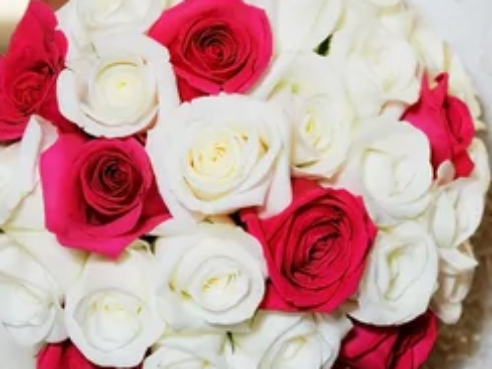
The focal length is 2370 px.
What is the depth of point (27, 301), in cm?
102.8
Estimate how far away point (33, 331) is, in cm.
102.8
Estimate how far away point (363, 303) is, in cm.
103.9
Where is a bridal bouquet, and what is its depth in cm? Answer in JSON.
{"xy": [224, 192], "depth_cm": 99.2}
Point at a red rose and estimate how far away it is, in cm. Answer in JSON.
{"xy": [23, 79], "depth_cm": 103.6}
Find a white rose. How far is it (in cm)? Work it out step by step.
Location: (222, 156)
Endpoints: (150, 156), (287, 156)
Apparent size = 287 − 150 = 137 px
Real size ≈ 5.8 cm
Distance = focal length × real size ÷ apparent size = 2370 × 5.8 ÷ 137 = 100.3 cm
